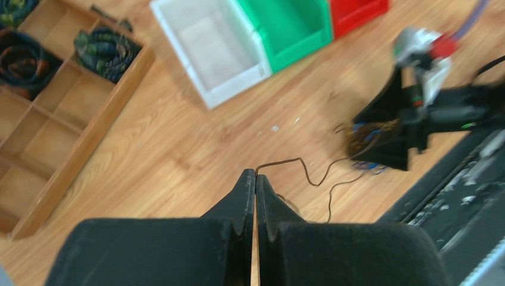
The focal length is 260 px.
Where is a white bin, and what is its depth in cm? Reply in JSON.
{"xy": [212, 36], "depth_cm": 46.9}
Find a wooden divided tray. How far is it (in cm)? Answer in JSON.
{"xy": [55, 126], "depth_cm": 41.6}
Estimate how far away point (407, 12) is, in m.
0.479
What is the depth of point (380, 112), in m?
0.394
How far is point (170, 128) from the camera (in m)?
0.444
